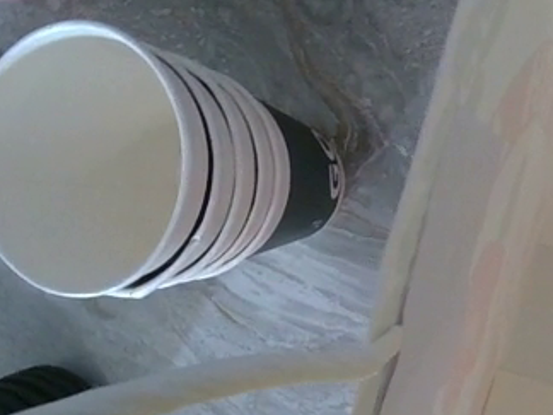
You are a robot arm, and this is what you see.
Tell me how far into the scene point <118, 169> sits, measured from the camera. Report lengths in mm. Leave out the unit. 272
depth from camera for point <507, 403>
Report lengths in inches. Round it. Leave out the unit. 13
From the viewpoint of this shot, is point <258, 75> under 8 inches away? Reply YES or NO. NO.
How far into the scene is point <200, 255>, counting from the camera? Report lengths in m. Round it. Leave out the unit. 0.24
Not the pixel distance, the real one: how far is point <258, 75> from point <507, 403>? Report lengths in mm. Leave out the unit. 231
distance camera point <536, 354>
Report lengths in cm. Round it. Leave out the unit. 32
